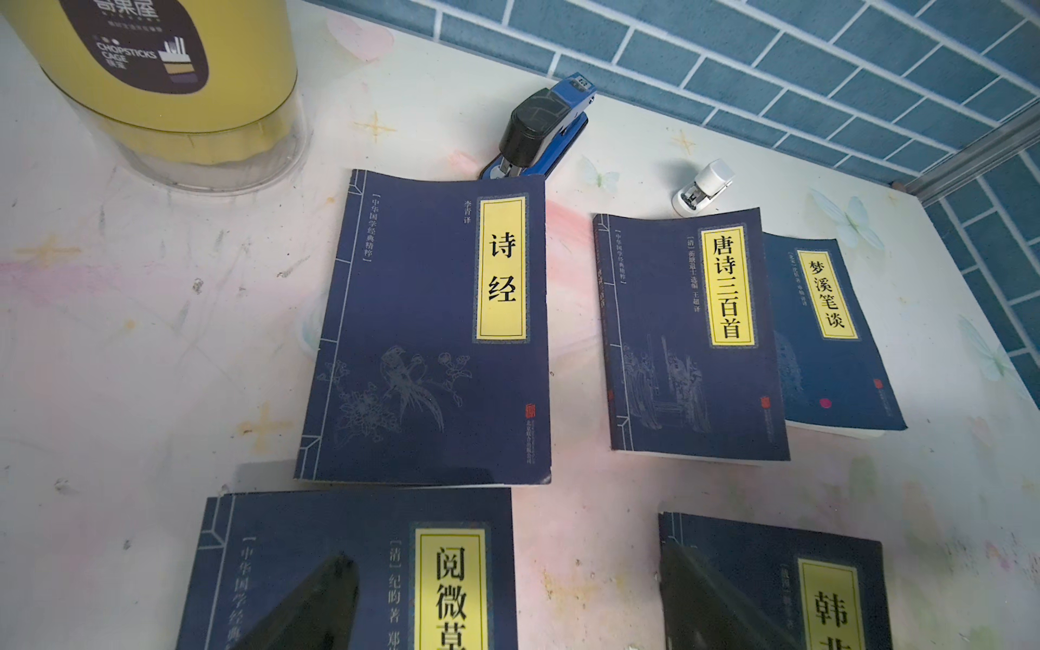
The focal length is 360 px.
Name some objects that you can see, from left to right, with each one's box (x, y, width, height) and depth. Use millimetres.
1. yellow plastic container: [0, 0, 307, 192]; 163 mm
2. dark blue book: [176, 487, 342, 163]; 150 mm
3. dark blue book: [295, 171, 256, 314]; 206 mm
4. blue black stapler: [480, 73, 116, 106]; 233 mm
5. dark blue book: [593, 209, 197, 252]; 267 mm
6. dark blue book: [659, 512, 234, 138]; 77 mm
7. small white cylinder: [695, 159, 39, 38]; 309 mm
8. dark blue book: [764, 233, 143, 204]; 299 mm

